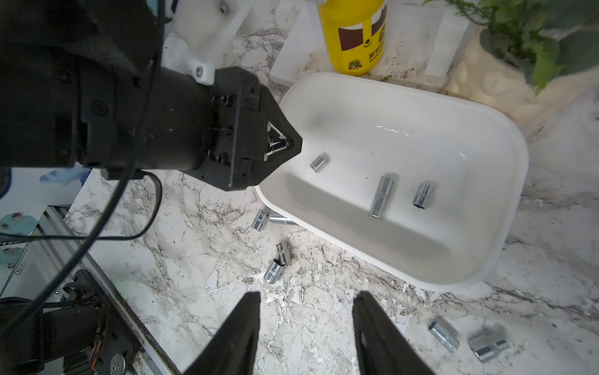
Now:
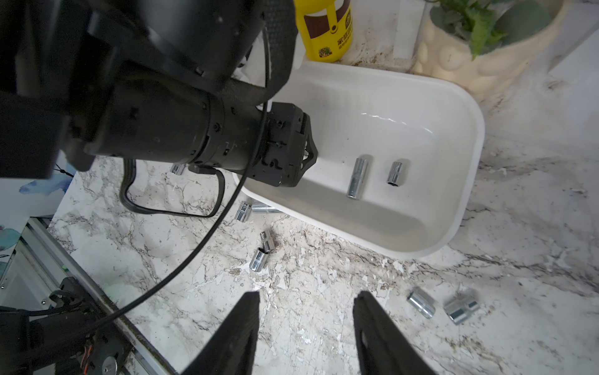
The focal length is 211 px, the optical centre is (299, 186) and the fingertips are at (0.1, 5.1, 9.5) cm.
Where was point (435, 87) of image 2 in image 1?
[473, 111]
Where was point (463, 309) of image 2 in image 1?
[490, 347]
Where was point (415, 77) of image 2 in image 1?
[451, 99]
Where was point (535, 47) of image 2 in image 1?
[592, 80]
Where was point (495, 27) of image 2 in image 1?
[558, 59]
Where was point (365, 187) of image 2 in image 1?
[389, 207]
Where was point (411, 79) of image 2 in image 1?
[447, 101]
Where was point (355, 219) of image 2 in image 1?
[376, 239]
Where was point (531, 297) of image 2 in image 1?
[565, 340]
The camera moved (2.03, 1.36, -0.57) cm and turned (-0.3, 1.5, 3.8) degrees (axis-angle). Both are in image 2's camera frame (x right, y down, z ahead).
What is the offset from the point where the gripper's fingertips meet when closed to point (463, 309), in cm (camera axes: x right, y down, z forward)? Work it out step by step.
Same point in image 1: (490, 347)
Lens distortion: small
Corrected for the turn = (490, 347) rotated by (0.3, -1.5, -3.8) degrees = (489, 329)
Parallax in x = 489 - 463 = 26 px
Pixels from centre = 489 - 299 = 190 px
Depth = (focal length * move right - pixels from centre * move ahead) / parallax = (211 * 2.03 - 190 * (-0.57)) / 26 = (428.33 - (-108.3)) / 26 = 536.63 / 26 = 20.6 cm
Right of the camera ~ 16.0 cm
Down from the camera ~ 11.3 cm
From the fingertips = (right, down, depth) - fingertips = (16.0, 11.3, 20.6) - (0.1, 5.1, 9.5) = (15.9, 6.2, 11.1) cm
Between the fingers? no
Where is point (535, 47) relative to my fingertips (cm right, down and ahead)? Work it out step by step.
Same point in image 1: (592, 80)
Lens distortion: small
Corrected for the turn = (592, 80) rotated by (0.3, -1.5, -3.8) degrees = (570, 64)
Parallax in x = 570 - 535 = 35 px
Pixels from centre = 570 - 299 = 271 px
Depth = (focal length * move right - pixels from centre * move ahead) / parallax = (211 * 2.03 - 271 * (-0.57)) / 35 = (428.33 - (-154.47)) / 35 = 582.8 / 35 = 16.7 cm
Right of the camera ~ 18.8 cm
Down from the camera ~ -10.3 cm
From the fingertips = (right, down, depth) - fingertips = (18.8, -10.3, 16.7) - (0.1, 5.1, 9.5) = (18.7, -15.4, 7.2) cm
Between the fingers? no
